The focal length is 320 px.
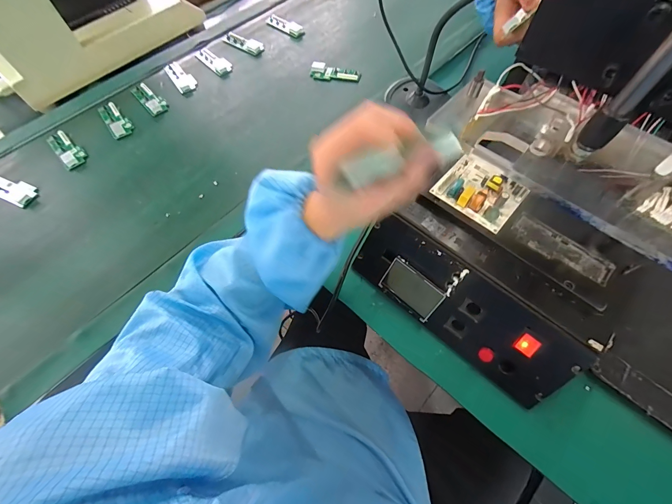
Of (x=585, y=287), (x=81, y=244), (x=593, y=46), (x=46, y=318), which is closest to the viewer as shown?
(x=593, y=46)

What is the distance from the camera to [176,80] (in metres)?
0.63

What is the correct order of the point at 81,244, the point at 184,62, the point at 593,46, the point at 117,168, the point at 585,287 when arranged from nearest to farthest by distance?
the point at 593,46 < the point at 585,287 < the point at 81,244 < the point at 117,168 < the point at 184,62

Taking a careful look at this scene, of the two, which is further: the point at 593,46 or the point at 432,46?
the point at 432,46

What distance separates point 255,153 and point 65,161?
307 mm

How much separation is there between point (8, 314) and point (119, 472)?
16.06 inches

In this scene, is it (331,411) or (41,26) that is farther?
(41,26)

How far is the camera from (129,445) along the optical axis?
191 mm

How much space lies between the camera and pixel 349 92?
61.4cm

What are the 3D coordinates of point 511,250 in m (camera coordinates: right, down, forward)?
(0.193, -0.002, 0.346)

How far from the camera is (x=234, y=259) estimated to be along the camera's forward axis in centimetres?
30.0

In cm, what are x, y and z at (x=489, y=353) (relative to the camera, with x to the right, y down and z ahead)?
(16.9, 11.2, 34.6)

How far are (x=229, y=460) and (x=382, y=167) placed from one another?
0.23 metres

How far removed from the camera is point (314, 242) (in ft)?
0.93

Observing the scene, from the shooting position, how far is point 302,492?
0.25 meters

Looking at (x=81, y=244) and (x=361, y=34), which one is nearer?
(x=81, y=244)

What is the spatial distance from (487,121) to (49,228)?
0.62m

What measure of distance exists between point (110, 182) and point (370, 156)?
493mm

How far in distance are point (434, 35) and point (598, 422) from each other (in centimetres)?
53.3

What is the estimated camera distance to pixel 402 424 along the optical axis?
0.52 m

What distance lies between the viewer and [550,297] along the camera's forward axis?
0.33m

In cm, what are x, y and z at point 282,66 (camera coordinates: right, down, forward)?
(-11.1, -38.8, 65.9)

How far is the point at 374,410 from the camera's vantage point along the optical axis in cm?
51.1
